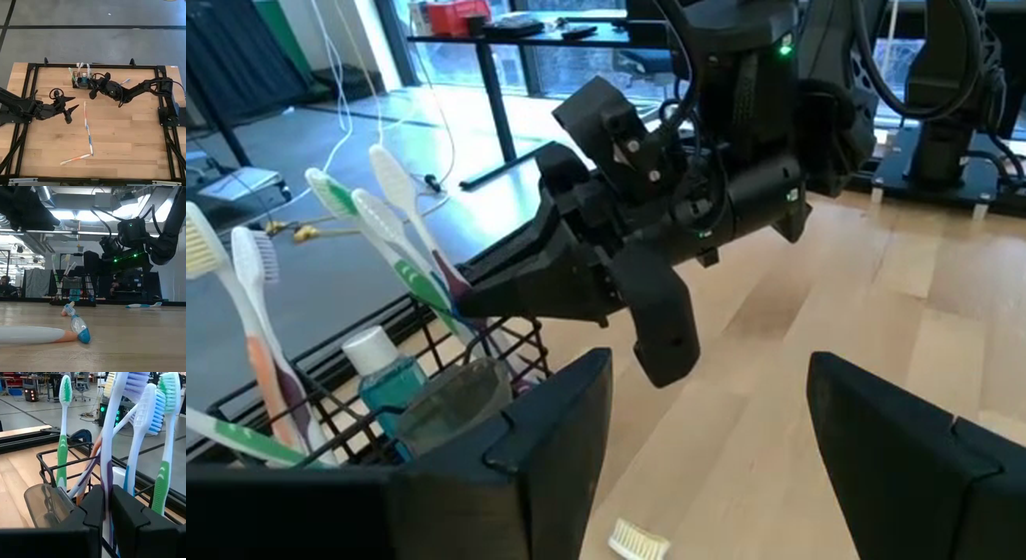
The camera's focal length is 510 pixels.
Input: Is the gripper to the left of the small teal tube seen at (387, 369) in the image? (Y/N)
Output: N
Input: Give me the range from the camera to the small teal tube seen at (387, 369). Measure in centimetres. Use a full sentence.
Output: The picture puts the small teal tube seen at (387, 369) at a depth of 30cm.
